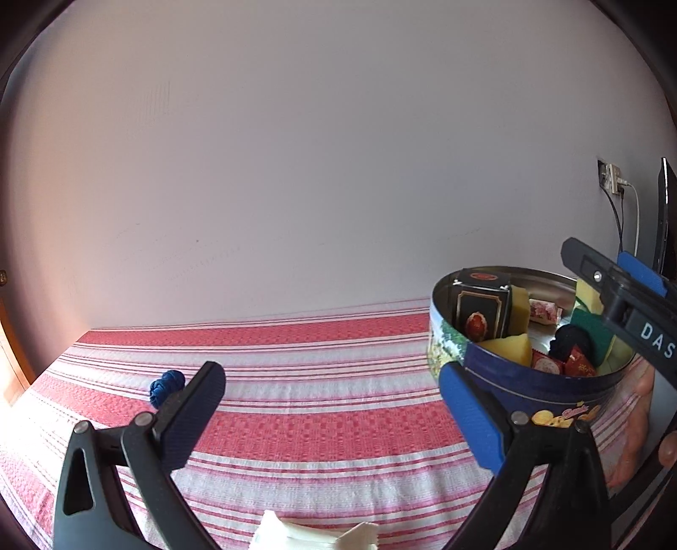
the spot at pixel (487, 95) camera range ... 0.274 meters
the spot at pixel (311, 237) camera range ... 0.348 meters
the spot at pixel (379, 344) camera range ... 0.333 meters
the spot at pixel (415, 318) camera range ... 0.381 meters
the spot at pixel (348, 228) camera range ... 0.347 meters
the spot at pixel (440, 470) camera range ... 0.154 meters
